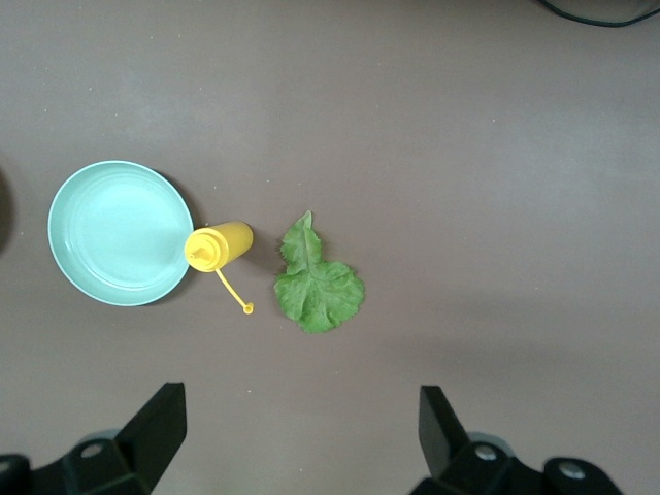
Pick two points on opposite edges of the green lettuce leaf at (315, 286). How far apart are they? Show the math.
Physical size ≈ 14.1 cm
Edge pixels: (283, 242), (341, 322)
Size in the image = √((341 − 283)² + (322 − 242)²) = 99 px
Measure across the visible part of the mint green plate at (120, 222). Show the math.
Physical size ≈ 19.6 cm
Edge pixels: (120, 161), (120, 304)
Size in the image = 304 − 161 = 143 px
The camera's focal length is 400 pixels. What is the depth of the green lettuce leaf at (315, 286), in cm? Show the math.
Distance = focal length × physical size / size in the image = 400 × 14.1 / 99 = 57.0 cm
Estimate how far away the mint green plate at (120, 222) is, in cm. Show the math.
Distance = focal length × physical size / size in the image = 400 × 19.6 / 143 = 54.8 cm
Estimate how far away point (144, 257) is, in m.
0.560
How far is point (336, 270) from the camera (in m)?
0.554
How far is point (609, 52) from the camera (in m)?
0.520
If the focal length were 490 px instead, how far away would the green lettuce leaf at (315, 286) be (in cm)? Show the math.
Distance = focal length × physical size / size in the image = 490 × 14.1 / 99 = 69.8 cm
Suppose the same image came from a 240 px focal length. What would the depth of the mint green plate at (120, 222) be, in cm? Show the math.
Distance = focal length × physical size / size in the image = 240 × 19.6 / 143 = 32.9 cm
